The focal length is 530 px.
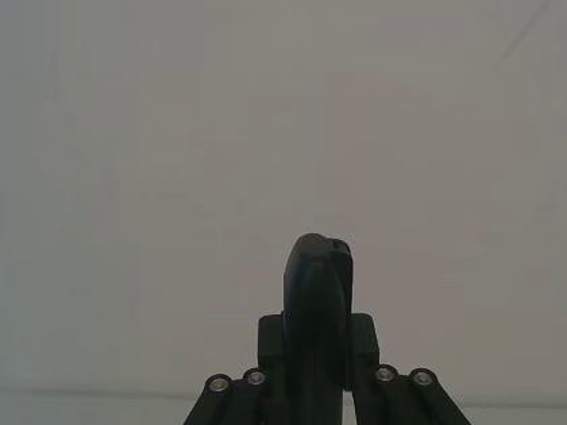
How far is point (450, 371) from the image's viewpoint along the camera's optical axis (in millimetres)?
566

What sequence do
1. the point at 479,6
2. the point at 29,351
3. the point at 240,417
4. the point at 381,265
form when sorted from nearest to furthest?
the point at 240,417
the point at 479,6
the point at 381,265
the point at 29,351

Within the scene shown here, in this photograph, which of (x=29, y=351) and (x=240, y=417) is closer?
(x=240, y=417)

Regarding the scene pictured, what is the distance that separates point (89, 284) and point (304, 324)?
20.78 inches

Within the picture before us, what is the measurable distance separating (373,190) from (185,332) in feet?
0.901

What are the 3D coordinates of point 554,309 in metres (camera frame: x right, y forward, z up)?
(0.274, 0.527, -0.099)

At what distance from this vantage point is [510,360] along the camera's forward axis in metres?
0.553

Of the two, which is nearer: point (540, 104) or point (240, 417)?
point (240, 417)

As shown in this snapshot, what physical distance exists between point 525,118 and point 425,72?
0.328 ft

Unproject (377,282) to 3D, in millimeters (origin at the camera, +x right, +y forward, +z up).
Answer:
(99, 557, -74)

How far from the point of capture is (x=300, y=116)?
0.517 meters

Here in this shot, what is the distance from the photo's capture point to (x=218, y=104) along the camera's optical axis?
1.727 feet

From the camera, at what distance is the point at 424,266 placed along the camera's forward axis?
0.542 m

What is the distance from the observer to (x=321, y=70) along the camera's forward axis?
0.497 meters

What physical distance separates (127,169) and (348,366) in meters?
0.459

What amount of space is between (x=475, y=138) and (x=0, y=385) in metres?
0.651

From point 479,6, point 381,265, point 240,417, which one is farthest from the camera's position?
point 381,265

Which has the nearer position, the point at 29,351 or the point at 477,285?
the point at 477,285

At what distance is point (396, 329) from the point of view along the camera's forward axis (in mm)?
569

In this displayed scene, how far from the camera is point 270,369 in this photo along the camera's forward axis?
15.2cm

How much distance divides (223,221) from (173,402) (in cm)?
21.6

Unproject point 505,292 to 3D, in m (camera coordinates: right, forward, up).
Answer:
(0.226, 0.532, -0.081)

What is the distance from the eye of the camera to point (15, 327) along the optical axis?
0.659 meters
